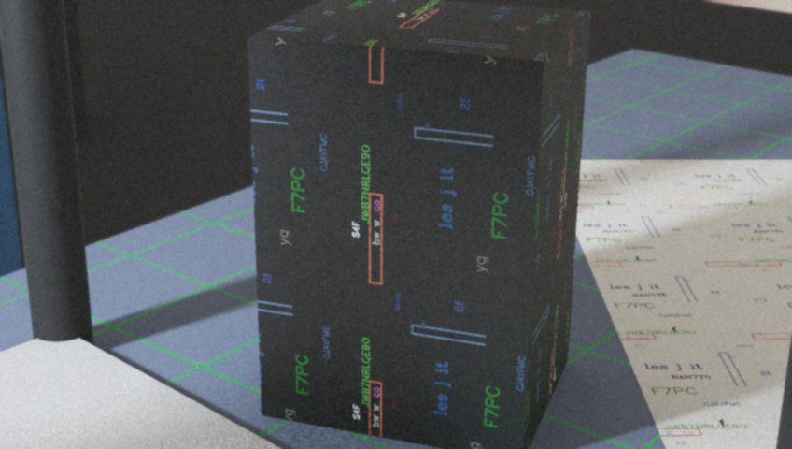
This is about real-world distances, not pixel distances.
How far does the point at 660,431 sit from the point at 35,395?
196 millimetres

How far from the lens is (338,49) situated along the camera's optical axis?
0.345 m

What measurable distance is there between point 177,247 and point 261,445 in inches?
6.95

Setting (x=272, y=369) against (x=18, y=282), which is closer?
(x=272, y=369)

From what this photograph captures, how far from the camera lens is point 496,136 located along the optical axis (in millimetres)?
339

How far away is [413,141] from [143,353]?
0.145m

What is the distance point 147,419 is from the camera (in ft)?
1.248

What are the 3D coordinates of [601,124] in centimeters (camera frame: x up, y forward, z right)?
(5.5, 69.5, 11.4)

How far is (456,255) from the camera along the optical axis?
1.166 feet

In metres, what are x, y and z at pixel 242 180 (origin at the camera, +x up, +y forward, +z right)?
(0.106, 3.011, -0.368)

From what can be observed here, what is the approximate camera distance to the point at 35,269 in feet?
1.375

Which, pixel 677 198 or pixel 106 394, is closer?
pixel 106 394

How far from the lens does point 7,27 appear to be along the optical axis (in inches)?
15.34

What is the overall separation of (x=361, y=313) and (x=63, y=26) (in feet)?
0.434

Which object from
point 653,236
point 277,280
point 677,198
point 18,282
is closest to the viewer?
point 277,280

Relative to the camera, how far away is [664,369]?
0.428 meters

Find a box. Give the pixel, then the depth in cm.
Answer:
(417, 215), 35.5 cm

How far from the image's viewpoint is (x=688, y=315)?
468mm
